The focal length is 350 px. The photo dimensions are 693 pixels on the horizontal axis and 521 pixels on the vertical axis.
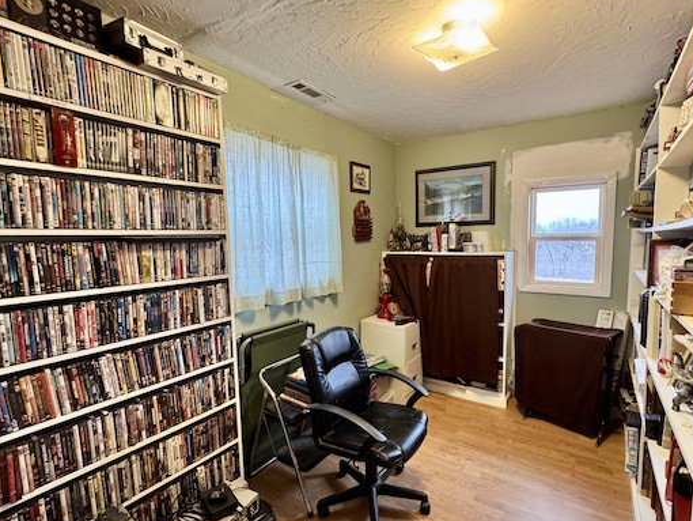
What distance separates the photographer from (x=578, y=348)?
7.80 feet

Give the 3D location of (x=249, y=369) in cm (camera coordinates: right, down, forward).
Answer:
(-59, 69, 225)

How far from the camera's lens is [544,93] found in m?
2.31

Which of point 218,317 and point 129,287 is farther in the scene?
point 218,317

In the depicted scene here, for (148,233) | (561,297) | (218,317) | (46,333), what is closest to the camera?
(46,333)

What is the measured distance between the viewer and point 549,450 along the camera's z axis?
2234 millimetres

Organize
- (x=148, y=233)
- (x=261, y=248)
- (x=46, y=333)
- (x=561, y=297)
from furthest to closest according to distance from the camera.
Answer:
1. (x=561, y=297)
2. (x=261, y=248)
3. (x=148, y=233)
4. (x=46, y=333)

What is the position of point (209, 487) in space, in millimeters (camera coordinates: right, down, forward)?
(-686, 1163, 1829)

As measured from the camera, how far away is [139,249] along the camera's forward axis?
1.60 metres

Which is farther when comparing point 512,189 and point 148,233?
point 512,189

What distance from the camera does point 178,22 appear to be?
5.68 ft

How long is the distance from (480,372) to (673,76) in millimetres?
2331

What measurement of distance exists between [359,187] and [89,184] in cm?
215

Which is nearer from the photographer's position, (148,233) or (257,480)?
(148,233)

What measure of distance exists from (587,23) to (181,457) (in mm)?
2768

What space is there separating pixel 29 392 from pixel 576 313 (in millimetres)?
3360

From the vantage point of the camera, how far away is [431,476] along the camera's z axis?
6.79 feet

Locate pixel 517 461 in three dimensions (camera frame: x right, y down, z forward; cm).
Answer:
(112, 132, 215)

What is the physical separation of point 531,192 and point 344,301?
1.89 metres

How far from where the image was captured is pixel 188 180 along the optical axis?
176cm

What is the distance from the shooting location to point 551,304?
2888mm

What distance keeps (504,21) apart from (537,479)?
2.48 meters

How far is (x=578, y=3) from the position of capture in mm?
1423
